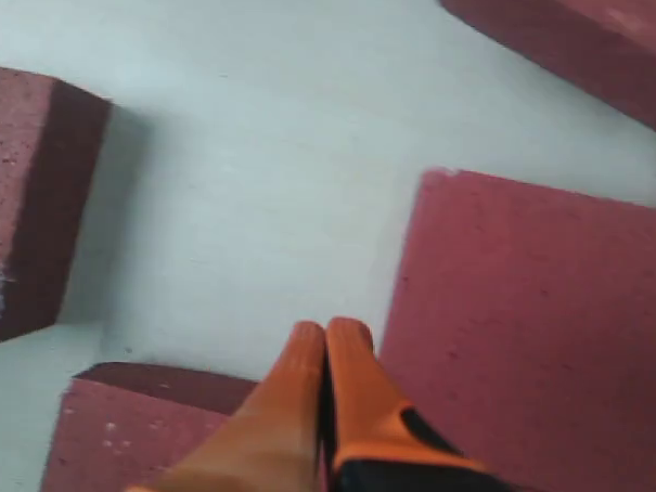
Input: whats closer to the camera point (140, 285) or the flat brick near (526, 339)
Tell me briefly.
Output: The flat brick near (526, 339) is closer.
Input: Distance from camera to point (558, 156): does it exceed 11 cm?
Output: Yes
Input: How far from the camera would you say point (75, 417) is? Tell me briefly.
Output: Looks like 23.0 cm.
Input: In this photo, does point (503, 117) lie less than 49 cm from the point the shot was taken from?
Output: Yes
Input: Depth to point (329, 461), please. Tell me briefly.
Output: It's 10.2 cm away.
